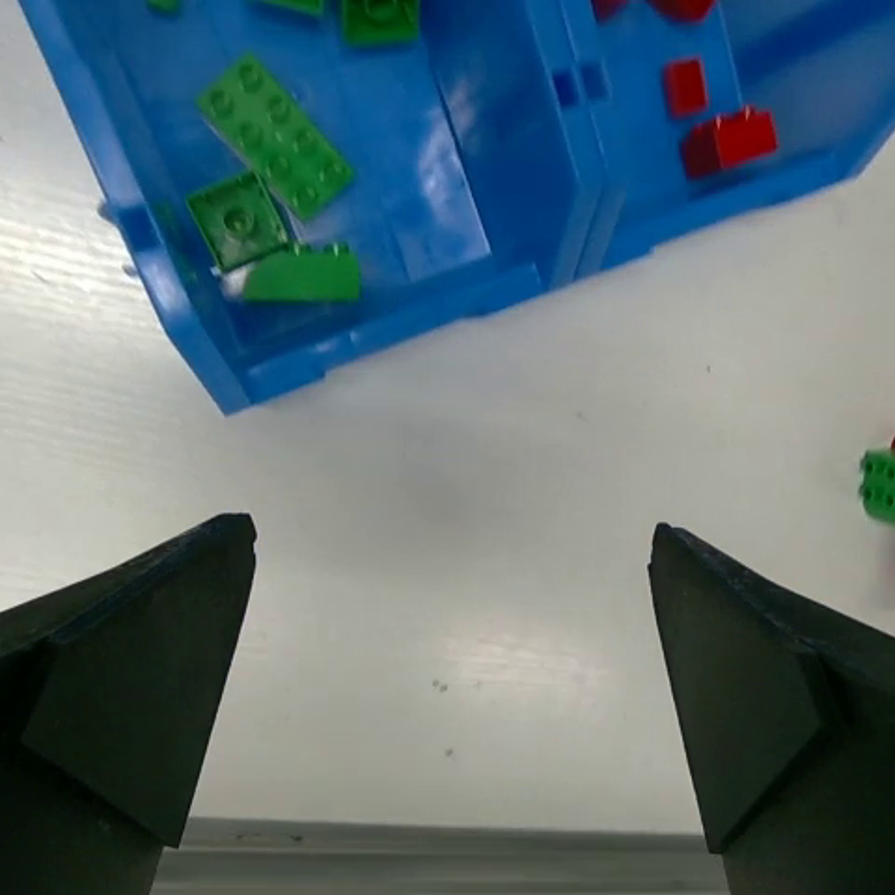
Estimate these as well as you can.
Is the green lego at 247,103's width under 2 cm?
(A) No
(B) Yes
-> A
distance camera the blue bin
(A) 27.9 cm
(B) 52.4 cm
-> A
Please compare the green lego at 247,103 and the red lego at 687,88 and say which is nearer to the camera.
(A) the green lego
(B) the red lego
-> A
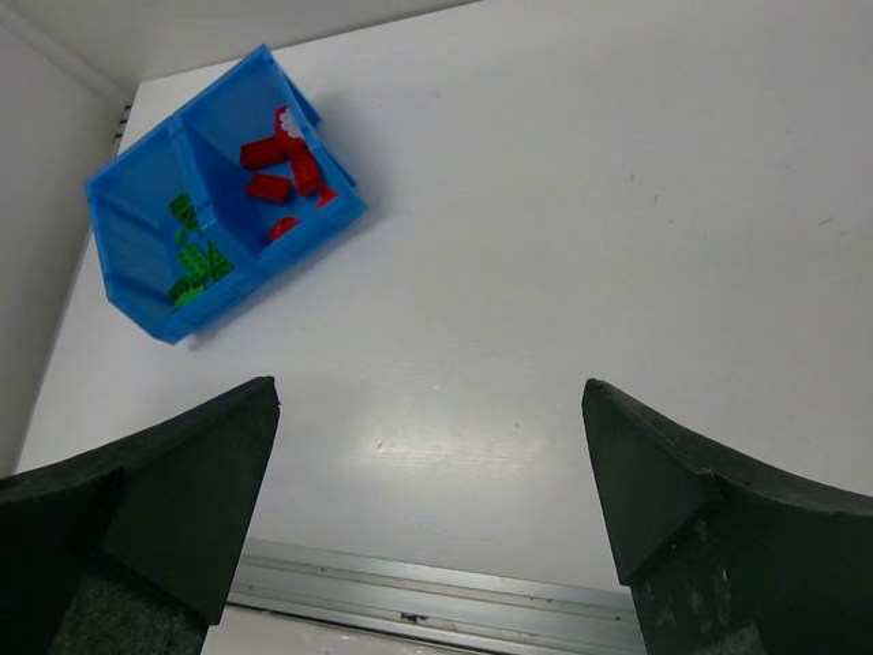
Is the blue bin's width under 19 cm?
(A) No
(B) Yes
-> A
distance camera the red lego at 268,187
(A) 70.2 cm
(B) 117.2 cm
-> A
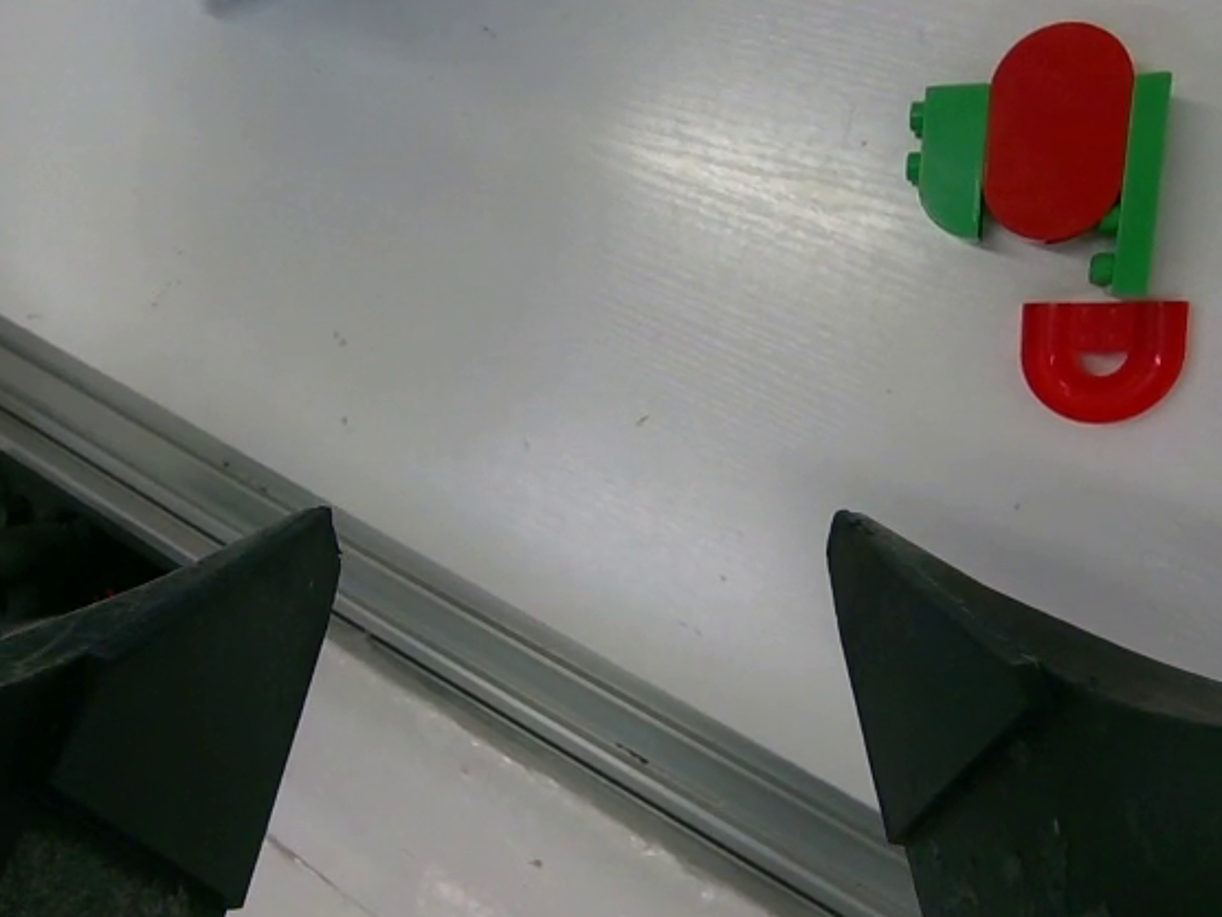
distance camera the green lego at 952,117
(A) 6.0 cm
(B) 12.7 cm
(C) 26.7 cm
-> C
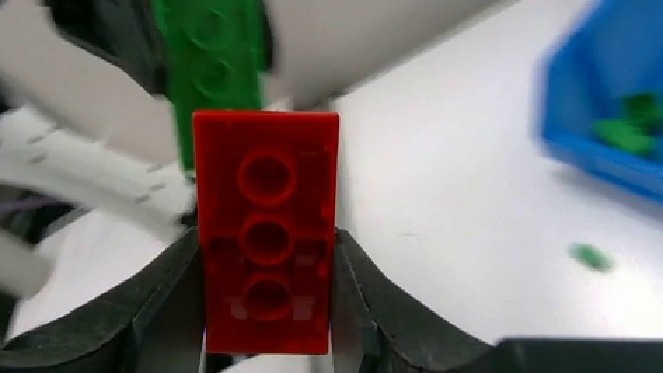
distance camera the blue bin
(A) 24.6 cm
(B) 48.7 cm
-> B
